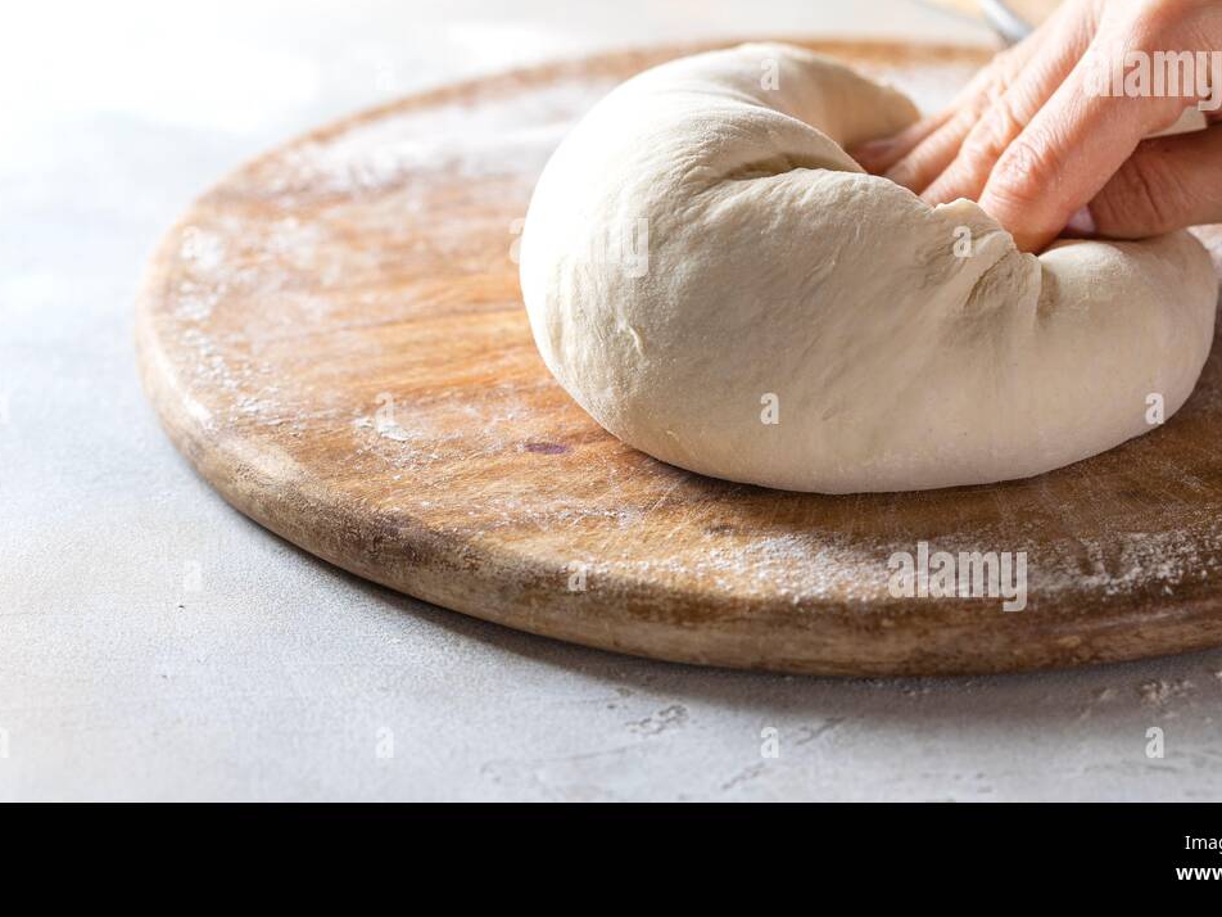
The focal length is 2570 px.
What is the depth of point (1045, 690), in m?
0.651
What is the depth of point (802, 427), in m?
0.679
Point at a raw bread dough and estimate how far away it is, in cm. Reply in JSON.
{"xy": [831, 294], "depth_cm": 68.2}
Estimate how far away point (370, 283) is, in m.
0.821
